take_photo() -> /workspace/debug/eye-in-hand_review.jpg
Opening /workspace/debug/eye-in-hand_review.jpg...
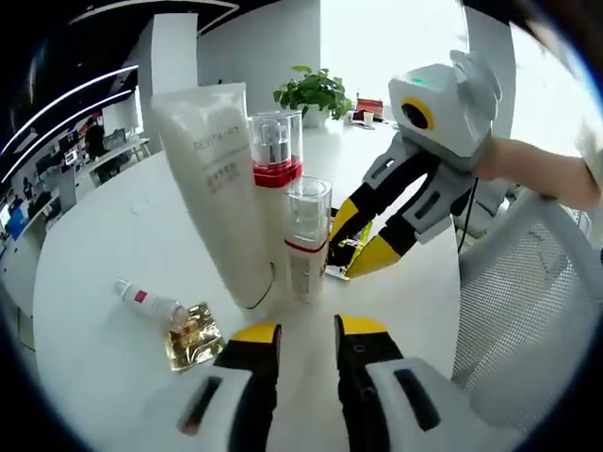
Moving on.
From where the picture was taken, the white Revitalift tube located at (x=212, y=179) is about 8.4 centimeters away.
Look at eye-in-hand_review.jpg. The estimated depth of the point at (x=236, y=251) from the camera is 11.2 centimeters.
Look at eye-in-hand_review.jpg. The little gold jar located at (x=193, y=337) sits 14.7 centimeters from the camera.
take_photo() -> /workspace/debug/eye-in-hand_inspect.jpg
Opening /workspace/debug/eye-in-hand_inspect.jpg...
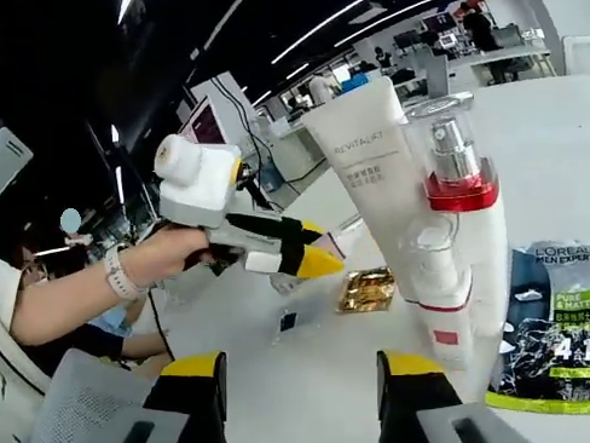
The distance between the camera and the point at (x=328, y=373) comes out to 19.9 centimeters.
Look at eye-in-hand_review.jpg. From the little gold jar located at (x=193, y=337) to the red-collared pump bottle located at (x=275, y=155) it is 18.0 centimeters.
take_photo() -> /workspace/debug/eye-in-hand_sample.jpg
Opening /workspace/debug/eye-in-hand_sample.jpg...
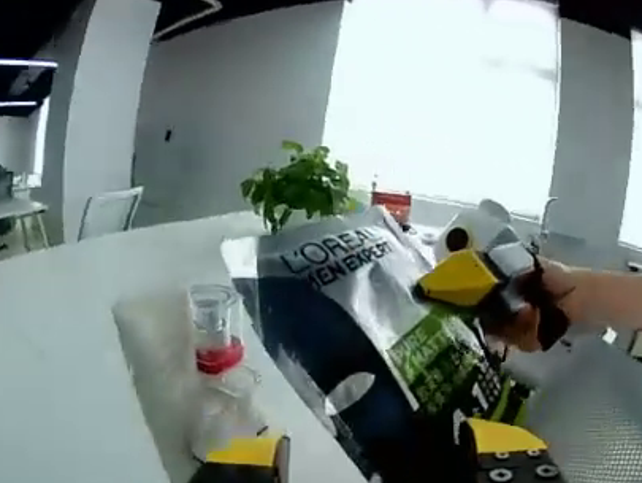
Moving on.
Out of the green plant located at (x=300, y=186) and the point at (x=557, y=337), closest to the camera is the point at (x=557, y=337).
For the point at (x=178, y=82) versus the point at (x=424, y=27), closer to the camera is the point at (x=424, y=27).
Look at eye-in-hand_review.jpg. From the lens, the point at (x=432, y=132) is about 10.1 centimeters away.
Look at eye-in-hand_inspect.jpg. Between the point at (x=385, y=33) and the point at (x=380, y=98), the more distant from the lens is the point at (x=385, y=33).
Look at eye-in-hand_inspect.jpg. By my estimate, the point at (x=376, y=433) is 12.7 centimeters from the camera.
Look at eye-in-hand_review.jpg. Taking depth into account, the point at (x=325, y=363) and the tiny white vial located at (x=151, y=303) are 17.4 centimeters apart.
